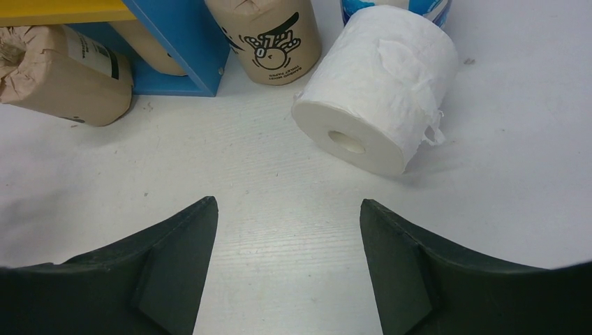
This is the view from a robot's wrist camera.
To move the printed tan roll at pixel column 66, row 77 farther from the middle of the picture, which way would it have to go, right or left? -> Left
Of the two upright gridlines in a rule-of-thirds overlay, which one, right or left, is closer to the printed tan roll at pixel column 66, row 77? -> Left
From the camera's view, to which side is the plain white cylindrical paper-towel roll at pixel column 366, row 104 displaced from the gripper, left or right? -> Right
